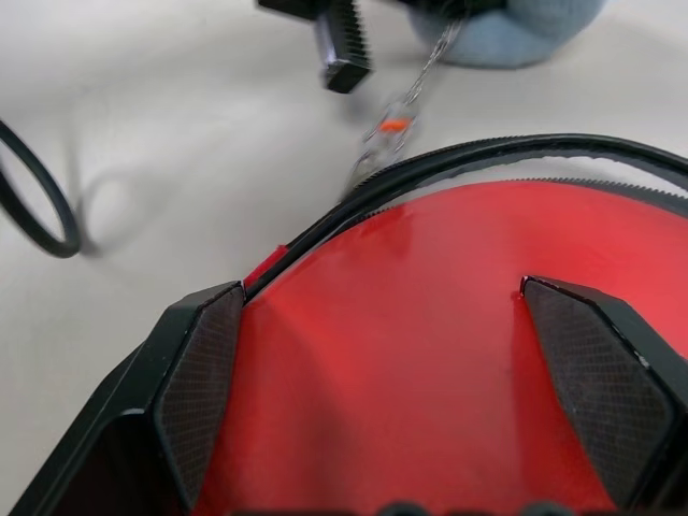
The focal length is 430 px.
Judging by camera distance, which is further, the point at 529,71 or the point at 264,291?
the point at 529,71

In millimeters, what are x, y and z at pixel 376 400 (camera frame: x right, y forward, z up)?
(8, 88, -30)

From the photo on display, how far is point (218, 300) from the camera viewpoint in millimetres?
85

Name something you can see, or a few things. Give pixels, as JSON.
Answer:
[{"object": "paddle", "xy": [430, 354]}]

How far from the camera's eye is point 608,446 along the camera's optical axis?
0.229 ft

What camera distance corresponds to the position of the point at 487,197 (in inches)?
4.51

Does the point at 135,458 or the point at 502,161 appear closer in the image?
the point at 135,458

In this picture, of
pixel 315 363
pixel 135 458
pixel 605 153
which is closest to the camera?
pixel 135 458

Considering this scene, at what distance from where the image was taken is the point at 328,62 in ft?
0.403

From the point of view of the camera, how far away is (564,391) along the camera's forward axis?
0.082 meters

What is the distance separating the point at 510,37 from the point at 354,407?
0.494ft

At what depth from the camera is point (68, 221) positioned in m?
0.132

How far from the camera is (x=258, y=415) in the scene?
8.7 centimetres

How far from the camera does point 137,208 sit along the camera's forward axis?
13.6 cm

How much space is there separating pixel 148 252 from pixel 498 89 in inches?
5.42

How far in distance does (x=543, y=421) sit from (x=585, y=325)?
23 millimetres

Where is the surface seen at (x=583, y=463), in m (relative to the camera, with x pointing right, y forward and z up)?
(0.046, 0.079, -0.039)

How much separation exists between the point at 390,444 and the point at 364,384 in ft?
0.042
